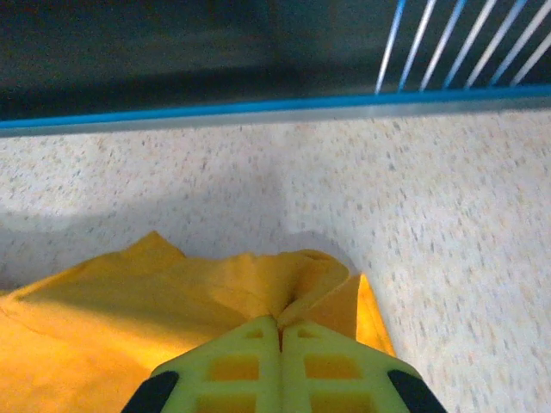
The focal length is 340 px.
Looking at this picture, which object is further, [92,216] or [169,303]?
[92,216]

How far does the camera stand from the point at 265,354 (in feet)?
0.23

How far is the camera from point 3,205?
264 mm

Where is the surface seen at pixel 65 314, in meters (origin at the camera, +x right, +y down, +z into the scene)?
(-0.109, 0.054, 0.171)

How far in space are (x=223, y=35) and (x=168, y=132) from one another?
9.0 centimetres

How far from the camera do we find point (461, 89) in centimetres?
27.2

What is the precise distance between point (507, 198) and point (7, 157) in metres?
0.39

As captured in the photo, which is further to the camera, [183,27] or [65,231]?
[65,231]

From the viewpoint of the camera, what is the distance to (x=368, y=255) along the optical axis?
0.749ft

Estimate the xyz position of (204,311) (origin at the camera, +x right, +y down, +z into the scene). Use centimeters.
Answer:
(-3.7, 5.1, 17.1)

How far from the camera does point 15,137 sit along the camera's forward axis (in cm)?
28.5

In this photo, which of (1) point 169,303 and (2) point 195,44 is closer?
(1) point 169,303

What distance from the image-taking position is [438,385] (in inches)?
7.84

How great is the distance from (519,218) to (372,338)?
13.2 cm

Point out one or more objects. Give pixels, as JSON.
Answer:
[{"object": "t-shirt", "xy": [283, 284]}]

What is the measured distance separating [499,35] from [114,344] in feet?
0.98

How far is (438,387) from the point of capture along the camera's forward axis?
19.9cm

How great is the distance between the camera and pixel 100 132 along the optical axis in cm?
28.0
